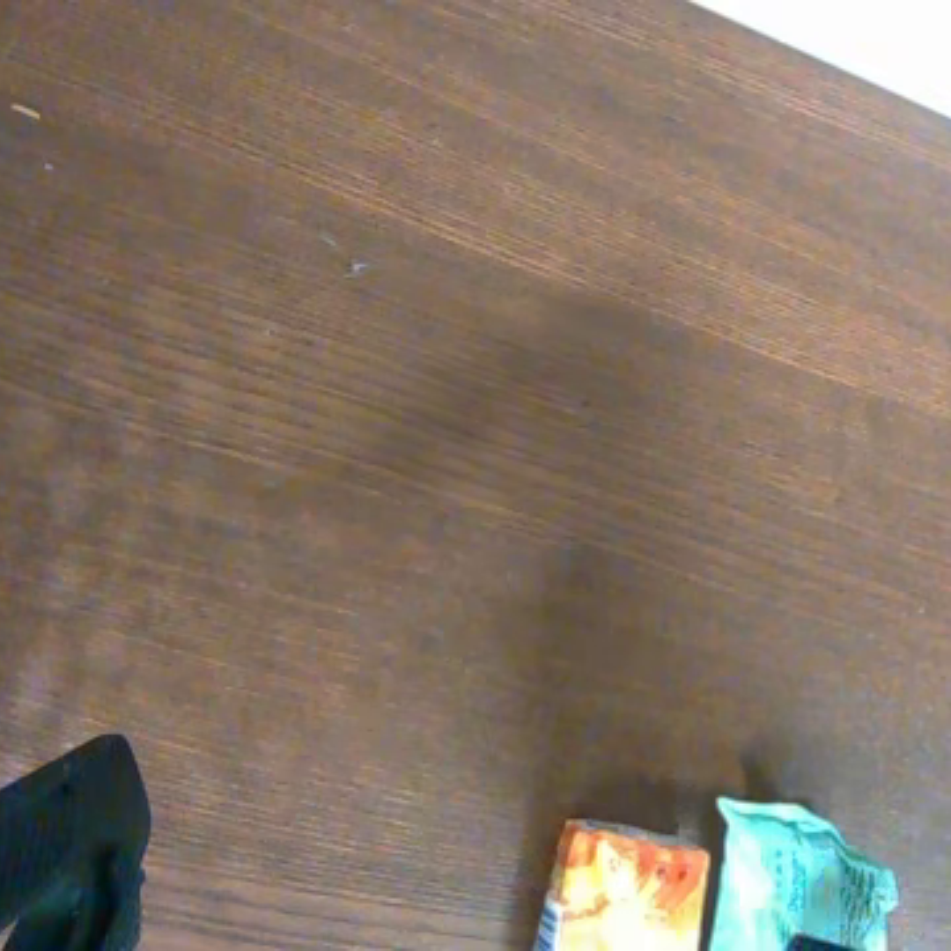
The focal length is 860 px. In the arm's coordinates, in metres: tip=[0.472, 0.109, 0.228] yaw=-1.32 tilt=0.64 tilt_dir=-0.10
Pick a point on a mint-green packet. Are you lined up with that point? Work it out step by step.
Mint-green packet: pixel (801, 886)
Spot straight below the gripper: (412, 652)
Offset right in the image ≈ 0.137 m
Offset up in the image ≈ -0.081 m
Image right, in the arm's axes = (cos(yaw), sin(yaw)) = (cos(-1.32), sin(-1.32)) = (0.248, -0.969)
Image up, in the arm's axes = (-sin(yaw), cos(yaw)) = (0.969, 0.248)
Move = offset right × image right + offset up × image up = 0.137 × (0.248, -0.969) + (-0.081) × (0.969, 0.248) = (-0.045, -0.153) m
Goal = tip + move = (0.472, 0.109) + (-0.045, -0.153) = (0.427, -0.044) m
Length of the move = √((-0.045)² + (-0.153)²) = 0.159 m
Lined up (within 0.02 m)? 0.159 ≥ 0.02, so no
